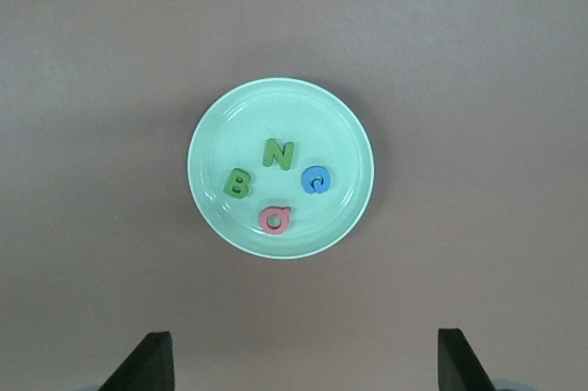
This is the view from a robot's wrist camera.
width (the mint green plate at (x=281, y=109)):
198 millimetres
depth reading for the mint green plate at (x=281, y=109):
484 millimetres
